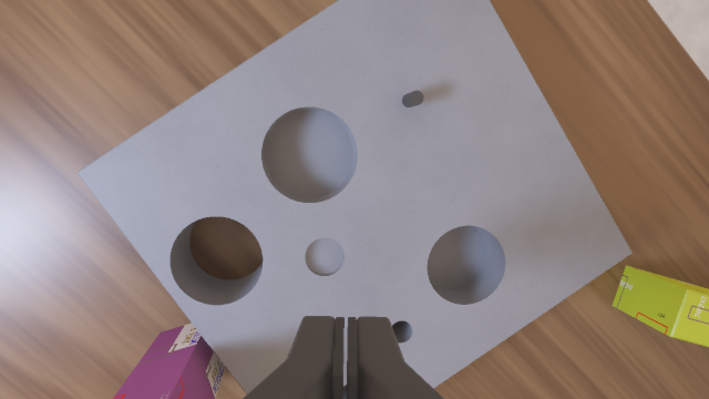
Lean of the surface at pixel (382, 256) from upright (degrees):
90
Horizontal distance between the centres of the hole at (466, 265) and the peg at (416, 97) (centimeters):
7.7
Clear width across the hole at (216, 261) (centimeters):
3.8
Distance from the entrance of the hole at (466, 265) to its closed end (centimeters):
2.4
